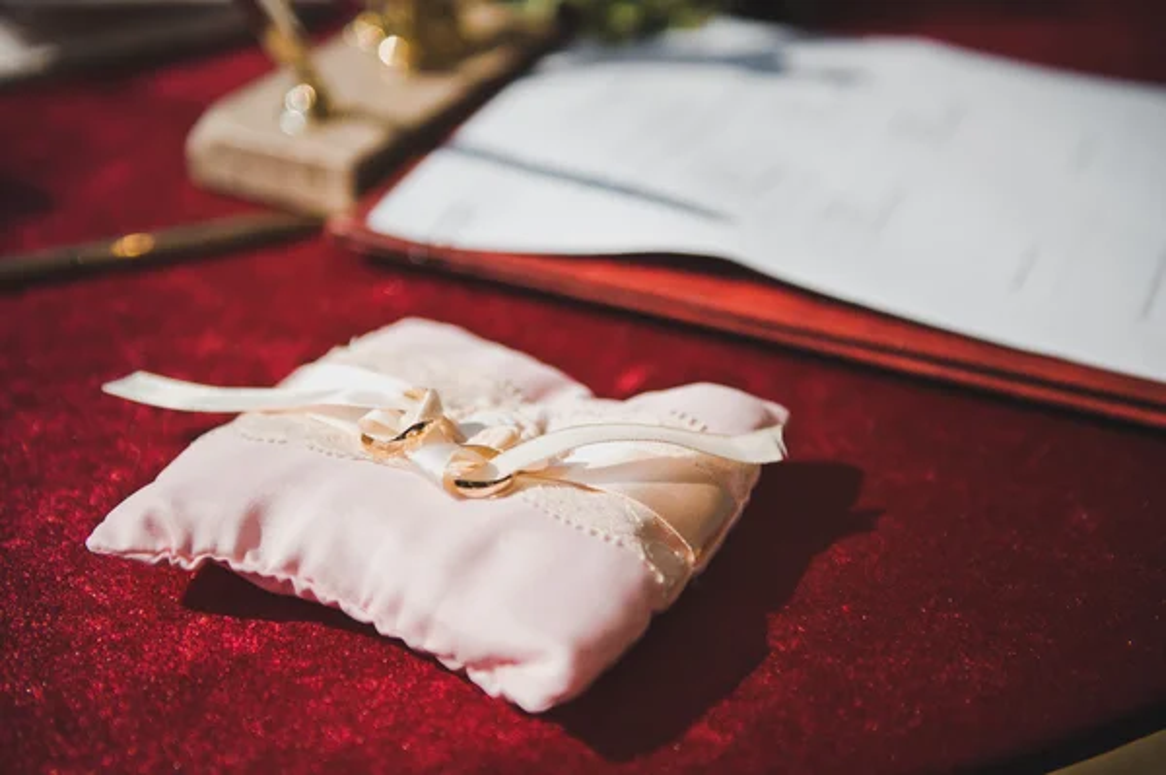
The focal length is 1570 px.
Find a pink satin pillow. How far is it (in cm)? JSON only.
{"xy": [444, 548], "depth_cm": 44.8}
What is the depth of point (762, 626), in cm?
47.3
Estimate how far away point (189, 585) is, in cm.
48.4
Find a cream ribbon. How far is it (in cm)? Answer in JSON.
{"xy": [436, 434], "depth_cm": 47.6}
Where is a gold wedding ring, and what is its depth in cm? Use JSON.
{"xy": [397, 441], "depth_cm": 47.5}
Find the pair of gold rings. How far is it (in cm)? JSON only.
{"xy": [455, 463], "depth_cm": 46.4}
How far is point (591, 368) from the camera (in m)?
0.59
